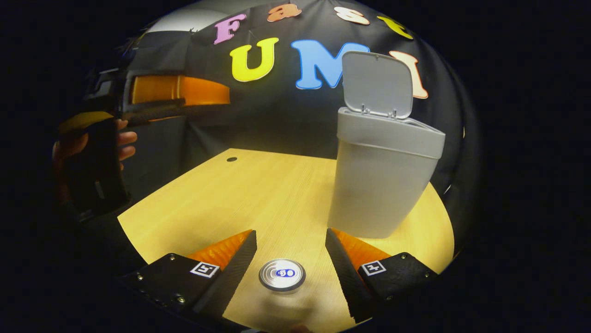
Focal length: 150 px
**Is the gap between the camera and the open bin @ [382, 185] smaller than 0.4m?**
yep

**Give an estimate of the distance between the open bin @ [382, 185] and the bare light-wood desktop @ [258, 194]. No need to be exact. Reply in plain English.**
Between the open bin @ [382, 185] and the bare light-wood desktop @ [258, 194], the distance is 0.33m.

**Does the bare light-wood desktop @ [258, 194] lie farther from the camera than the surface at [398, 234]?**
yep

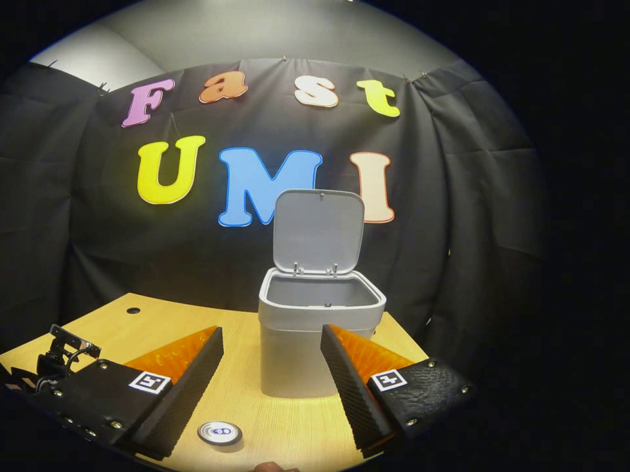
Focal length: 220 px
**Is the gap between the camera and the lid @ [319, 231] smaller than 0.8m?**
yep

**Give an estimate of the distance between the lid @ [319, 231] and the surface at [119, 265]. No need to be exact. Reply in plain English.**
Between the lid @ [319, 231] and the surface at [119, 265], the distance is 0.76m.

**Does the surface at [401, 282] lie farther from the camera than the surface at [233, 266]?**
yep

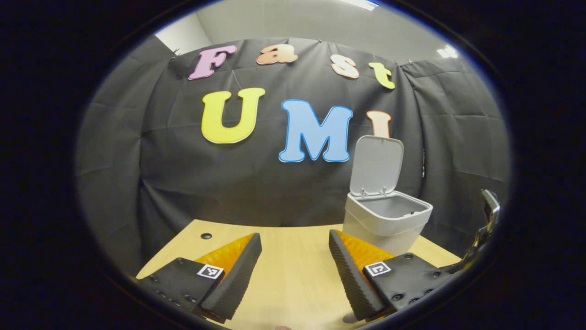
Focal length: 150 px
**Is the gap between the camera and the surface at [168, 197] smaller than 0.3m?**
nope

**Give an estimate of the distance between the surface at [340, 140] and the surface at [292, 266]. No need to be exact. Reply in plain English.**
Between the surface at [340, 140] and the surface at [292, 266], the distance is 0.67m.

**Does the surface at [254, 94] lie farther from the camera than the surface at [358, 174]?**
yep

